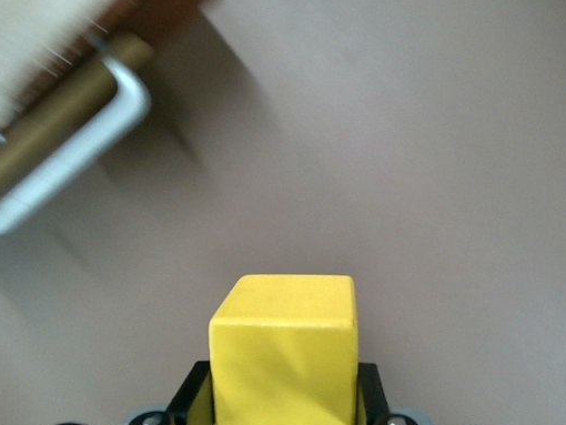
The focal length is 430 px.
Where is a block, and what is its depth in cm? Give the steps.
Pixel: (284, 361)
Edge pixels: (211, 363), (358, 362)
Apparent size = √((358 - 211)² + (363 - 362)²) = 147 px
Physical size ≈ 4.8 cm
Distance = focal length × physical size / apparent size = 430 × 4.8 / 147 = 14.0 cm
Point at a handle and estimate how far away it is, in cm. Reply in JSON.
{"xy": [63, 167], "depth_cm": 29.6}
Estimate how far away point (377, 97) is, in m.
0.406
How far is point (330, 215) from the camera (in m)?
0.424
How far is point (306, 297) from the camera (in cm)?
15.7
